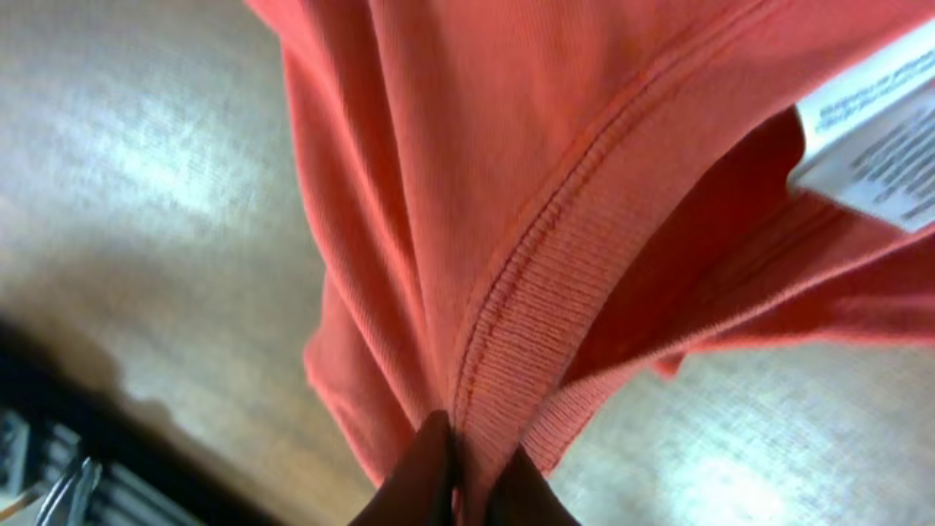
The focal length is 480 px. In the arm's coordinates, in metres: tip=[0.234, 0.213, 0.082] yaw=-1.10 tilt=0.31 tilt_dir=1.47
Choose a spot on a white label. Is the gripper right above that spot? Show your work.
White label: pixel (874, 173)
Going straight down, the gripper lands at: (527, 292)
Error right in the picture ~ 0.080 m
Error up in the picture ~ 0.051 m
Picture right, in the arm's axes = (cos(yaw), sin(yaw)) = (cos(-1.10), sin(-1.10)) = (0.454, -0.891)
Picture up, in the arm's axes = (-sin(yaw), cos(yaw)) = (0.891, 0.454)
Move = error right * picture right + error up * picture up = 0.080 * (0.454, -0.891) + 0.051 * (0.891, 0.454) = (0.082, -0.048) m
Goal = tip + move = (0.234, 0.213) + (0.082, -0.048) = (0.316, 0.165) m
Distance to move = sqrt(0.082**2 + (-0.048)**2) = 0.095 m
Lined up (within 0.02 m)? 0.095 >= 0.02, so no
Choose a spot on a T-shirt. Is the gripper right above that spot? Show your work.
T-shirt: pixel (570, 235)
Going straight down, the gripper lands at: (527, 292)
Error right in the picture ~ 0.018 m
Error up in the picture ~ 0.042 m
Picture right, in the arm's axes = (cos(yaw), sin(yaw)) = (cos(-1.10), sin(-1.10)) = (0.454, -0.891)
Picture up, in the arm's axes = (-sin(yaw), cos(yaw)) = (0.891, 0.454)
Move = error right * picture right + error up * picture up = 0.018 * (0.454, -0.891) + 0.042 * (0.891, 0.454) = (0.046, 0.003) m
Goal = tip + move = (0.234, 0.213) + (0.046, 0.003) = (0.280, 0.216) m
Distance to move = sqrt(0.046**2 + 0.003**2) = 0.046 m
Lined up (within 0.02 m)? 0.046 >= 0.02, so no
